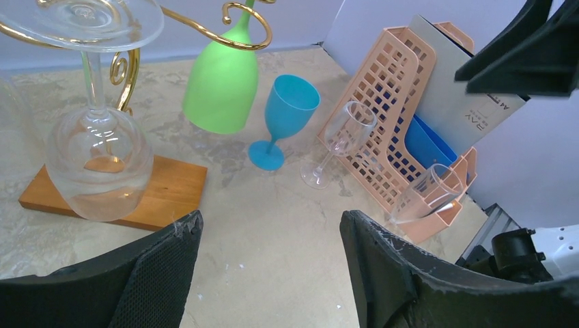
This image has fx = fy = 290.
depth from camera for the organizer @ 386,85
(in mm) The depth is 517 mm.
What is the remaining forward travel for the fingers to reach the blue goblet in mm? Roughly 286 mm ahead of the tips.
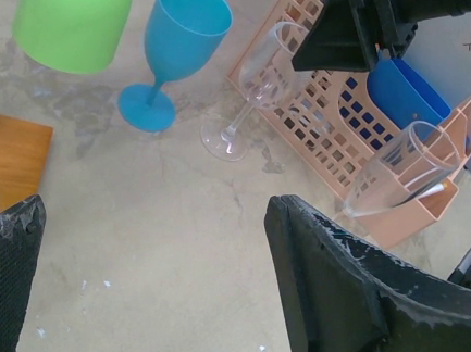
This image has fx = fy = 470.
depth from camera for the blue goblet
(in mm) The depth is 461 mm.
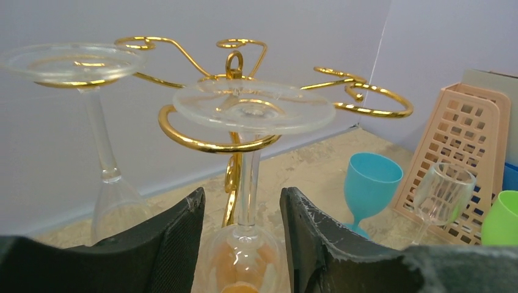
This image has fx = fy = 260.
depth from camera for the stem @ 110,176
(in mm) The depth is 186 mm.
